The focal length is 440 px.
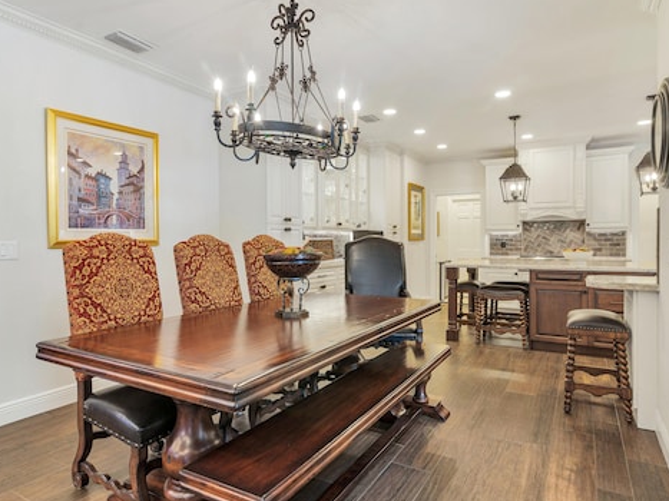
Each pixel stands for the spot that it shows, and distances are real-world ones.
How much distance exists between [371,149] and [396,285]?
3.55 metres

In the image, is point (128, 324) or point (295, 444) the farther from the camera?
point (128, 324)

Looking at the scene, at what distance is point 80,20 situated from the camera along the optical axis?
287 cm

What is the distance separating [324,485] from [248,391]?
3.50 feet

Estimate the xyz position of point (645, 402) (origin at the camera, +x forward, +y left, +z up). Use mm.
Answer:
(2663, -1850, -907)

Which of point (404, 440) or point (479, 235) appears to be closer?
point (404, 440)

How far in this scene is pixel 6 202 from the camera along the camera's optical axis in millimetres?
2819

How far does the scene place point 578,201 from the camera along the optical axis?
21.0 feet

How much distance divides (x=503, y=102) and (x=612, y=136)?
253cm

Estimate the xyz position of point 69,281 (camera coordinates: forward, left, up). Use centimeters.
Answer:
(200, 120, -14)

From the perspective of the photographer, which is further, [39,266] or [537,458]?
[39,266]

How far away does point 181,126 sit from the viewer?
4003mm

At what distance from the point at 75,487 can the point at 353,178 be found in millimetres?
4988

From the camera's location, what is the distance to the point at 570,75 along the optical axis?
3.88m

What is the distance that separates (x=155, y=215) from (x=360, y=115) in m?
2.56

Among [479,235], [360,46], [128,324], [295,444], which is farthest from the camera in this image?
[479,235]

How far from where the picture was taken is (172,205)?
391cm

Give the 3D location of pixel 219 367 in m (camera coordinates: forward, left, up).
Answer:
(1.44, 0.37, -0.38)

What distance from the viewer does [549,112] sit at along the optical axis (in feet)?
16.4

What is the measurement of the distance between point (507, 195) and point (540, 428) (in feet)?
11.9

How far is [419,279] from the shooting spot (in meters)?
7.58

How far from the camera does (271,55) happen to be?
3.42 meters

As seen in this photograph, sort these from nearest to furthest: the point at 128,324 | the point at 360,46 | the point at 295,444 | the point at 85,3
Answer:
1. the point at 295,444
2. the point at 128,324
3. the point at 85,3
4. the point at 360,46
